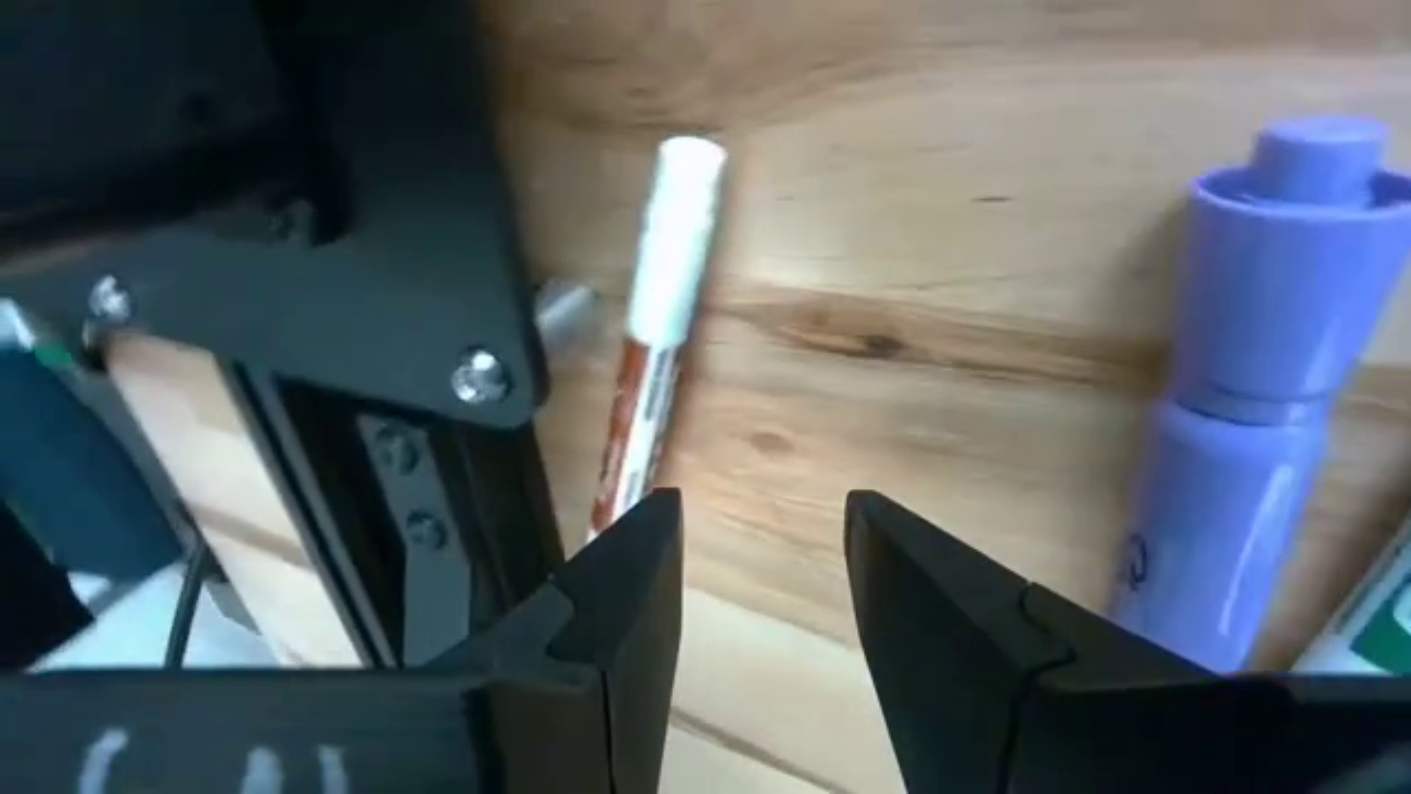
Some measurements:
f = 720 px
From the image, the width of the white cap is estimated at 1.0 cm.
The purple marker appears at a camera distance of 6.2 cm.
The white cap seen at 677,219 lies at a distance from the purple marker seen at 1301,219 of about 7.1 cm.
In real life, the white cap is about 3.2 cm long.
